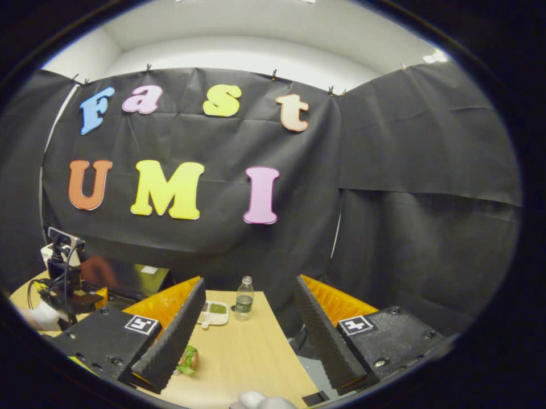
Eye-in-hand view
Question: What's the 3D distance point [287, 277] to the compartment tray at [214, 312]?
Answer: 46.8 cm

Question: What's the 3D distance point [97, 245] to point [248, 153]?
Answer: 93.2 cm

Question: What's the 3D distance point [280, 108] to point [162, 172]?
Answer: 72.1 cm

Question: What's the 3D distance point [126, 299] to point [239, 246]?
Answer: 58.3 cm

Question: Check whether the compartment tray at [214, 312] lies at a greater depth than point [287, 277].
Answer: no

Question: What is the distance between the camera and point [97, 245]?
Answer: 55.3 cm

